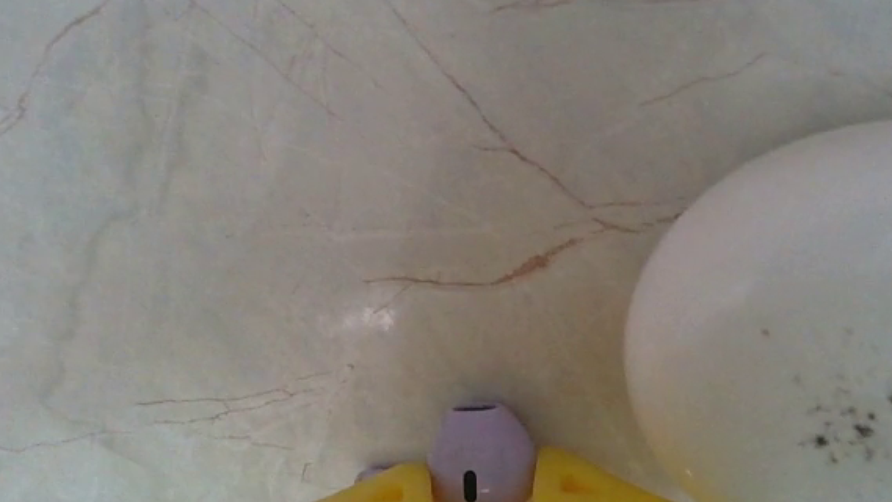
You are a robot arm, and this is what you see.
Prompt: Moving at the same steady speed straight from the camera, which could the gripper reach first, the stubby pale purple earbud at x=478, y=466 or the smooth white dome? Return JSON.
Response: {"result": "the smooth white dome"}

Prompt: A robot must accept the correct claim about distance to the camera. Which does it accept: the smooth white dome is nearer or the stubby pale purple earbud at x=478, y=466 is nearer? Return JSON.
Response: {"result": "the smooth white dome is nearer"}

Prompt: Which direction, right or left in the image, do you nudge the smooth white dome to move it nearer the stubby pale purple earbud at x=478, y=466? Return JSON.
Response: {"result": "left"}

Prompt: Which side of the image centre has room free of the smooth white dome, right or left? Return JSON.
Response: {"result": "left"}

